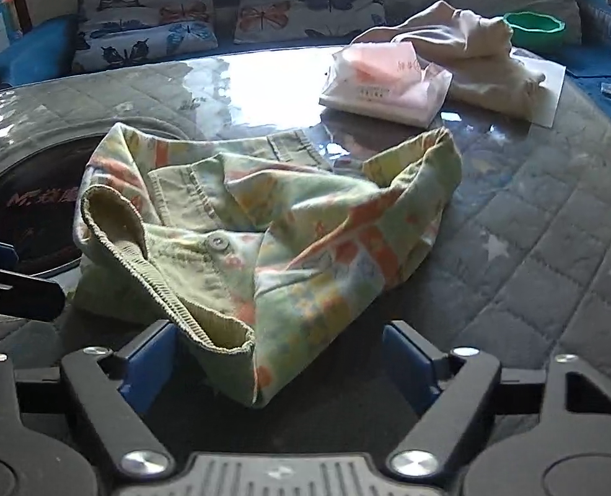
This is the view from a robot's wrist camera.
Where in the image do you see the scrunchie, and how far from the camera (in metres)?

I don't see any scrunchie in this image.

camera to the spot at column 80, row 178 distance pls

about 0.424m

In this picture, how far from the camera is the spot at column 118, row 91?

about 0.579m

